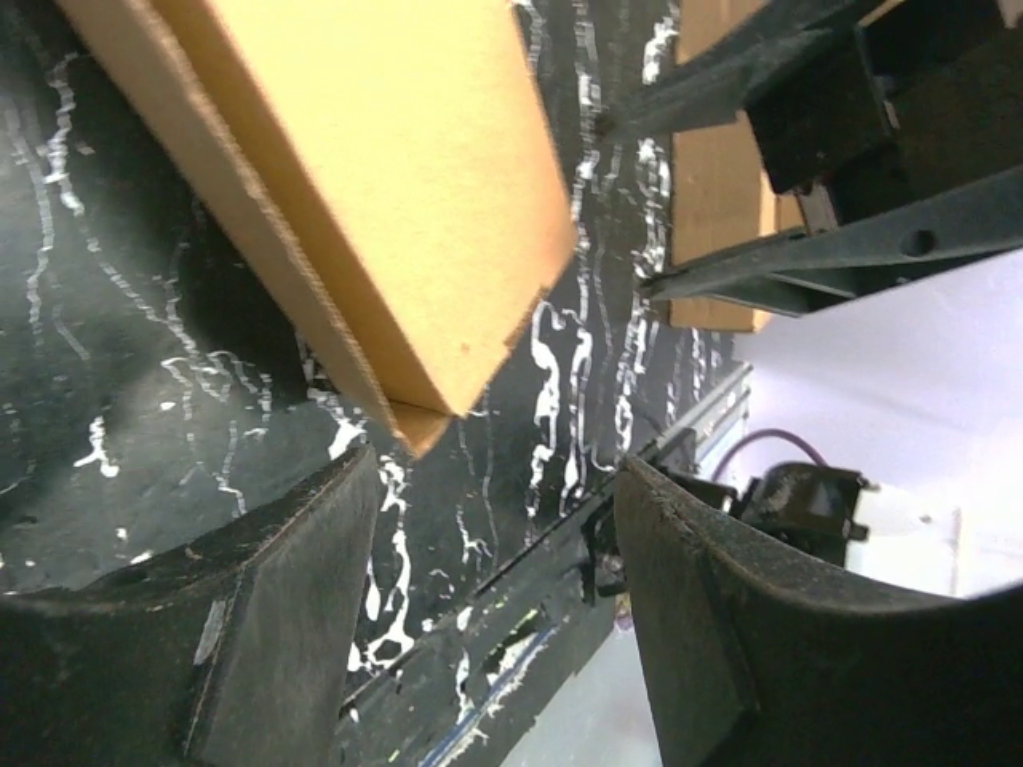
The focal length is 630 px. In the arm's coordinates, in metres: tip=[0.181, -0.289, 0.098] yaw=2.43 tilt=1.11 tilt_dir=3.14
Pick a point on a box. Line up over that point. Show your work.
Box: at (726, 206)
Spot straight below the gripper: (265, 411)
Gap right in the picture ≈ 0.346 m
Gap up in the picture ≈ 0.072 m
Picture right, in the arm's axes = (cos(yaw), sin(yaw)) = (cos(2.43), sin(2.43)) = (-0.757, 0.653)
Picture up, in the arm's axes = (-sin(yaw), cos(yaw)) = (-0.653, -0.757)
Move = gap right × picture right + gap up × picture up = 0.346 × (-0.757, 0.653) + 0.072 × (-0.653, -0.757) = (-0.309, 0.171) m
Goal = tip + move = (0.181, -0.289) + (-0.309, 0.171) = (-0.128, -0.118) m
Distance to move = √((-0.309)² + 0.171²) = 0.353 m
Lined up before moving (within 0.02 m)? 0.353 ≥ 0.02, so no
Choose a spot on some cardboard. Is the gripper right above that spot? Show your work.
Cardboard: at (363, 144)
Spot straight below the gripper: (265, 411)
Gap right in the picture ≈ -0.006 m, ignoring height (the point only appears right of the landing spot because of the viewpoint)
Gap up in the picture ≈ 0.074 m
Picture right, in the arm's axes = (cos(yaw), sin(yaw)) = (cos(2.43), sin(2.43)) = (-0.757, 0.653)
Picture up, in the arm's axes = (-sin(yaw), cos(yaw)) = (-0.653, -0.757)
Move = gap right × picture right + gap up × picture up = -0.006 × (-0.757, 0.653) + 0.074 × (-0.653, -0.757) = (-0.044, -0.060) m
Goal = tip + move = (0.181, -0.289) + (-0.044, -0.060) = (0.137, -0.349) m
Distance to move = √((-0.044)² + (-0.060)²) = 0.074 m
Lined up (within 0.02 m)? 0.074 ≥ 0.02, so no
